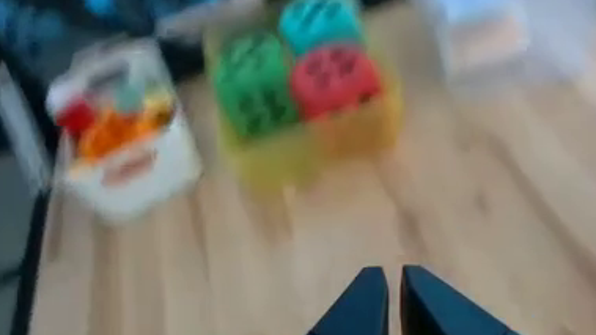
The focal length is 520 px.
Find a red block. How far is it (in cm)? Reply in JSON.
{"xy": [335, 76], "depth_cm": 49.1}
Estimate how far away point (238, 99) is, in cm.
54.0
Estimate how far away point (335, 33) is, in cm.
55.4
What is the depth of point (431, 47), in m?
0.620
